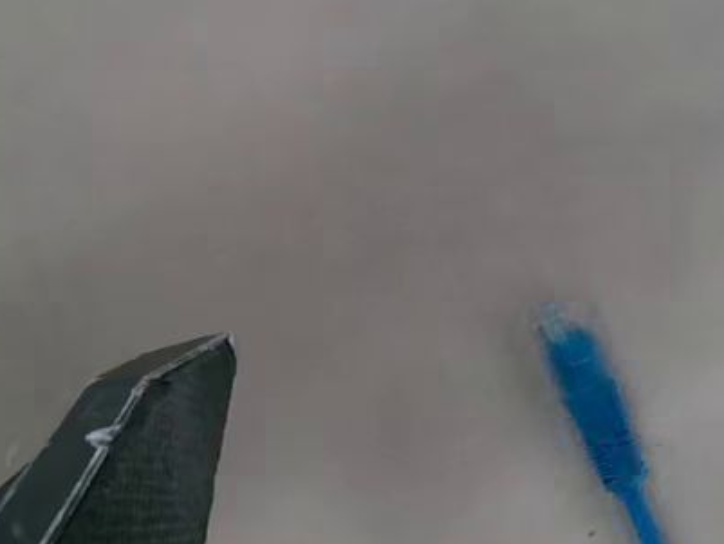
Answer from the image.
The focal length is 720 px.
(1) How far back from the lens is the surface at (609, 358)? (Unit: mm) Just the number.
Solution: 139
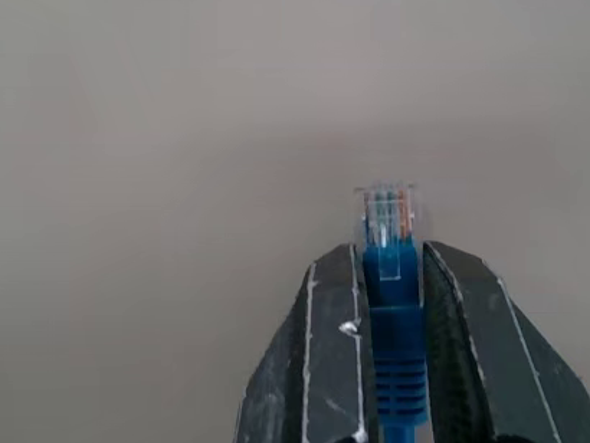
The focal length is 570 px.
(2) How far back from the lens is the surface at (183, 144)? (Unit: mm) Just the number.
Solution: 115
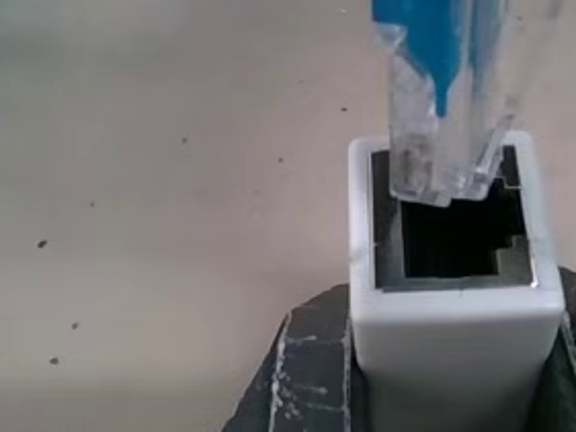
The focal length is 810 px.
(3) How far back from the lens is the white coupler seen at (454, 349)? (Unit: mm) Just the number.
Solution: 72
